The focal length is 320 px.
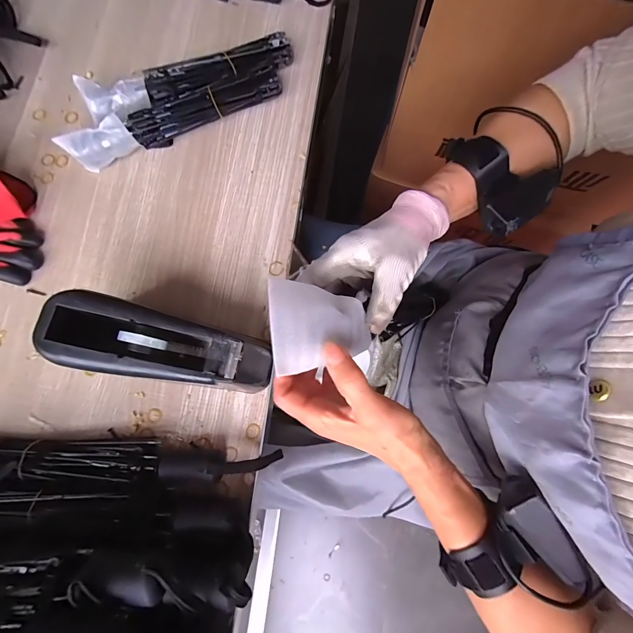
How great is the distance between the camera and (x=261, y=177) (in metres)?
0.42

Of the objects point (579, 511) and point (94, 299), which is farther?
point (94, 299)

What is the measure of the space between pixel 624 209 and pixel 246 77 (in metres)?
0.71

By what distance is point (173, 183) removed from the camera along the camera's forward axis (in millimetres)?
427

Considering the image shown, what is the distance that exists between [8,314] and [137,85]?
1.070 feet

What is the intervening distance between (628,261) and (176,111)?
47.4 cm

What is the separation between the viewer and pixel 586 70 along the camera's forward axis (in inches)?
10.54

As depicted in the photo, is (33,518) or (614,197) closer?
(33,518)

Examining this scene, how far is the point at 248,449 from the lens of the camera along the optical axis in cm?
36.3

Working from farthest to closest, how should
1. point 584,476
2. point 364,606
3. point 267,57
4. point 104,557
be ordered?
point 364,606
point 267,57
point 104,557
point 584,476

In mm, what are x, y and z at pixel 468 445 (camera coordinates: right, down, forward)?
(152, 129, 325)

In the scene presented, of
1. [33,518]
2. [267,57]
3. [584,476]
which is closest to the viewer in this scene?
[584,476]

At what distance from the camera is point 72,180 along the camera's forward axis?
430mm

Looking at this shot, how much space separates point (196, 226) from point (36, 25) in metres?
0.40

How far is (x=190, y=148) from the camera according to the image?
17.15 inches

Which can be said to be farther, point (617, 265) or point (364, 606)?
point (364, 606)

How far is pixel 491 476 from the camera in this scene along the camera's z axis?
0.32 m

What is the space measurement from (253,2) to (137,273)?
433 millimetres

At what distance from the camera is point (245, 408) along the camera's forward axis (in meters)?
0.38

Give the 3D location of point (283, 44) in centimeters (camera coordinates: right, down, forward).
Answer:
(-4.5, -36.5, 43.6)

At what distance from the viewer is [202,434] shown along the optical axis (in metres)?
0.37

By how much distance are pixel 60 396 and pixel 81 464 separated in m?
0.09

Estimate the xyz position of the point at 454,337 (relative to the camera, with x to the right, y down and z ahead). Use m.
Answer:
(0.142, 0.022, 0.334)
